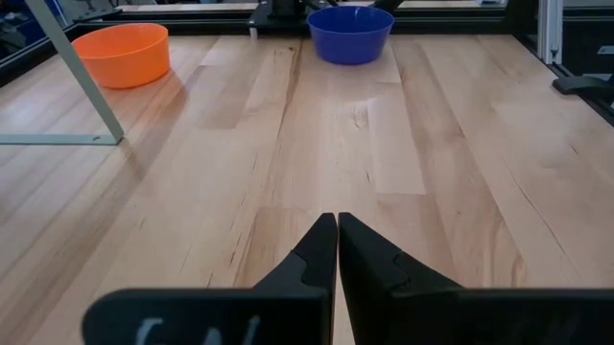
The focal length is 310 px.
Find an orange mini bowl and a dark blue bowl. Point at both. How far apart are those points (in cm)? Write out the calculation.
Orange mini bowl: at (109, 43), depth ≈ 42.7 cm
Dark blue bowl: at (342, 37), depth ≈ 39.6 cm
Difference across the image ≈ 31.9 cm
Depth difference = 42.7 - 39.6 = 3.1 cm
Distance = sqrt(difference across the image^2 + depth difference^2) = sqrt(31.9^2 + 3.1^2) = 32.1 cm
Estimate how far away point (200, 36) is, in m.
0.522
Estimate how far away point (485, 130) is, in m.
0.309
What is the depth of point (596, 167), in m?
0.267
